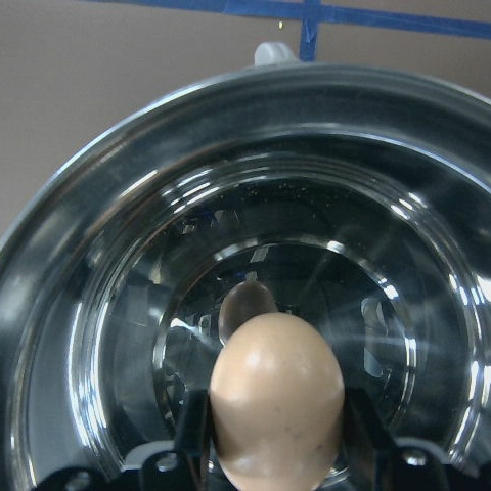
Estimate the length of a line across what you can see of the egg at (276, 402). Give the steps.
True size ~ 4.5 cm
Edge pixels: (210, 402), (343, 402)
Apparent size = 343 - 210 = 133 px
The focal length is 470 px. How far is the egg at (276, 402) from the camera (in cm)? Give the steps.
Depth = focal length * true size / apparent size = 470 * 4.5 / 133 = 15.9 cm
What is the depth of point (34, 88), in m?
0.274
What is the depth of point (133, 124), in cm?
15.2
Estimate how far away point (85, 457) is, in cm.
20.5
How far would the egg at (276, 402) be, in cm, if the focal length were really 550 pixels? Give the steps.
Depth = focal length * true size / apparent size = 550 * 4.5 / 133 = 18.6 cm
